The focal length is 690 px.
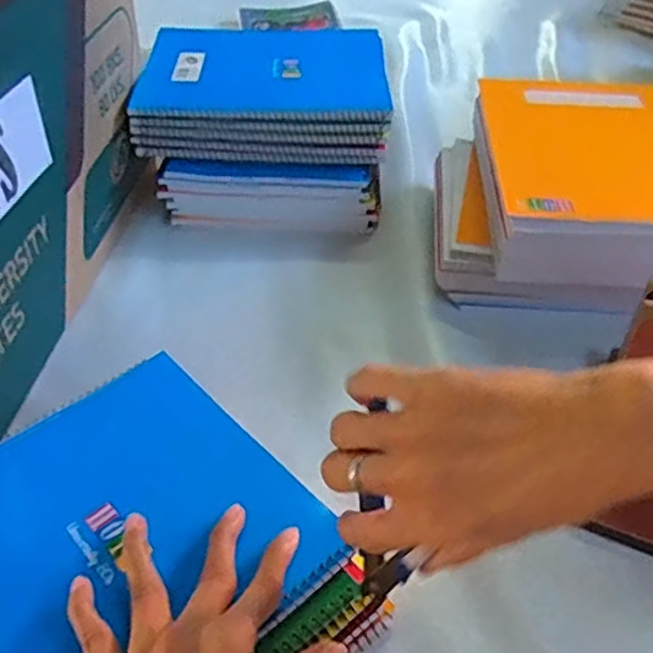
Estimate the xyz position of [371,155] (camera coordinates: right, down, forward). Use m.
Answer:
(0.044, -0.169, 0.681)

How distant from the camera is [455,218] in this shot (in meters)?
0.630

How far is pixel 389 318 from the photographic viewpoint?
0.618 metres

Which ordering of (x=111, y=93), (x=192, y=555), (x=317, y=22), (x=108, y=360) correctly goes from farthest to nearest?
(x=317, y=22) → (x=111, y=93) → (x=108, y=360) → (x=192, y=555)

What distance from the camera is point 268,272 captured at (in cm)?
66.3

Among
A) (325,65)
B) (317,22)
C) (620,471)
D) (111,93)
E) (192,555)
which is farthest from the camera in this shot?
(317,22)

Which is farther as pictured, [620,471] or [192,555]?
[192,555]

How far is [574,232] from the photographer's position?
20.85 inches

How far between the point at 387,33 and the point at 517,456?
1068 millimetres

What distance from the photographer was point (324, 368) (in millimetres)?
578

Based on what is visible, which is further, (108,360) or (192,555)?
(108,360)

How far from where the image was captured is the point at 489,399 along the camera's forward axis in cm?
28.2

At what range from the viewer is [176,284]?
64.6cm

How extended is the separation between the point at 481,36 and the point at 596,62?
19.6 cm

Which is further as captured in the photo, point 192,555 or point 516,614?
point 516,614

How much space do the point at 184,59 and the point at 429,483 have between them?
0.609 m

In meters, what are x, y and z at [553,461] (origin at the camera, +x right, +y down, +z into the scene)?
(0.090, 0.053, 0.271)

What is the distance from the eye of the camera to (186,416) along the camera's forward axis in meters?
0.447

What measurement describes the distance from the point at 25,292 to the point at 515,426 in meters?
0.396

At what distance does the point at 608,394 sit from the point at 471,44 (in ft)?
3.292

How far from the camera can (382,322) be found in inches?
24.20

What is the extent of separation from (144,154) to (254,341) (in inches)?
9.71

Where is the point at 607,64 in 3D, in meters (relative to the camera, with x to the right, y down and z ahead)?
(0.435, -0.407, 1.064)
